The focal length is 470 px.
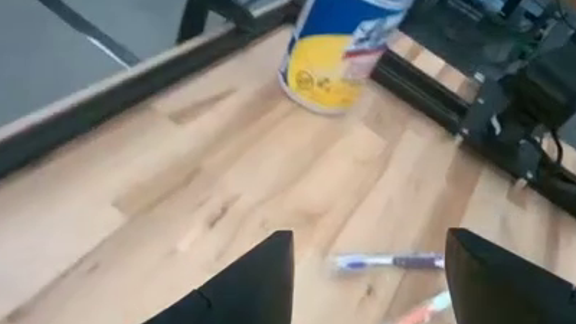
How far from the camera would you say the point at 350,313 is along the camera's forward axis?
41.4 cm

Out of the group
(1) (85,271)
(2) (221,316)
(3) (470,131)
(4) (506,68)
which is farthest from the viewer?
(4) (506,68)

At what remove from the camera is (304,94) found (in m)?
0.571

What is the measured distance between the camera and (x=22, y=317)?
33.3 cm

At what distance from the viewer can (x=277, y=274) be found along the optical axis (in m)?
0.083

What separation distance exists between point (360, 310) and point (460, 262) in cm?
34.6

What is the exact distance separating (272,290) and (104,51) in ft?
6.260

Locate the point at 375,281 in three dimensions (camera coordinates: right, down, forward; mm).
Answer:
(84, 115, 444)

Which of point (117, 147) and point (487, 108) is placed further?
point (487, 108)

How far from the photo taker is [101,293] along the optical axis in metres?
0.360

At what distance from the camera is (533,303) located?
0.218 ft

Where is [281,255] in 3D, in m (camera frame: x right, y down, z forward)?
(-0.001, 0.018, 0.090)

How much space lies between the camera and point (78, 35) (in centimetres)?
182.1

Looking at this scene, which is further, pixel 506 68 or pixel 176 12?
pixel 506 68

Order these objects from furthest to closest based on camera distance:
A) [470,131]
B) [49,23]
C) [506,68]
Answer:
[506,68]
[49,23]
[470,131]

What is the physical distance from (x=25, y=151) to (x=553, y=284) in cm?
42.1

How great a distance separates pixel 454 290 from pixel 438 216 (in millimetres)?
462

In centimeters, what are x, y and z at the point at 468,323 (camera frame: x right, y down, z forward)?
(3.6, 3.2, 9.0)

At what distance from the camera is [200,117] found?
515 mm

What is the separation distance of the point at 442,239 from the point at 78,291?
0.362 m

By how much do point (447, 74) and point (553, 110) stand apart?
243 mm

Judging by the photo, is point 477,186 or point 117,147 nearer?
point 117,147

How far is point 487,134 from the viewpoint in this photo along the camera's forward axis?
64.2 cm
